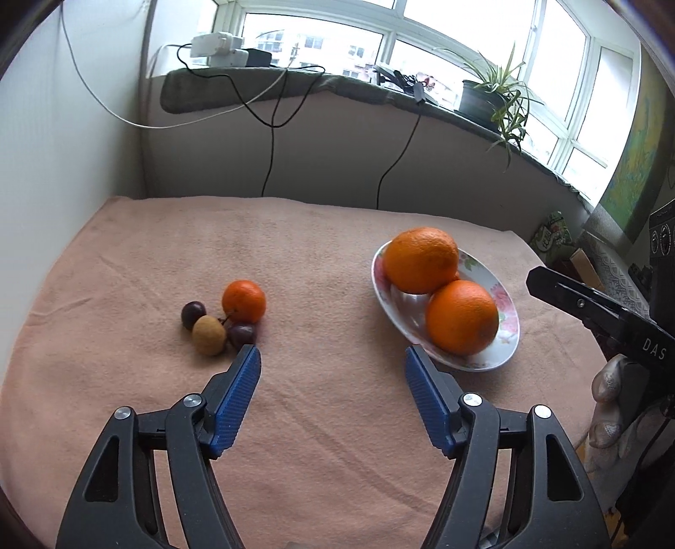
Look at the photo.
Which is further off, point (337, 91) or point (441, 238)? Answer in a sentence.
Of point (337, 91) and point (441, 238), the one farther from the camera is point (337, 91).
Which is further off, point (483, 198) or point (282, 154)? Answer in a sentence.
Of point (483, 198) and point (282, 154), the one farther from the camera is point (483, 198).
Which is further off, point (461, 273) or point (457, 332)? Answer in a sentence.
Of point (461, 273) and point (457, 332), the one farther from the camera is point (461, 273).
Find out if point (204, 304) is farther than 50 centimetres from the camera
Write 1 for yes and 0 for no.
0
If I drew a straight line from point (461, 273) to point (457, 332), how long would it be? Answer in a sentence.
The Euclidean distance from point (461, 273) to point (457, 332) measures 13.8 centimetres.
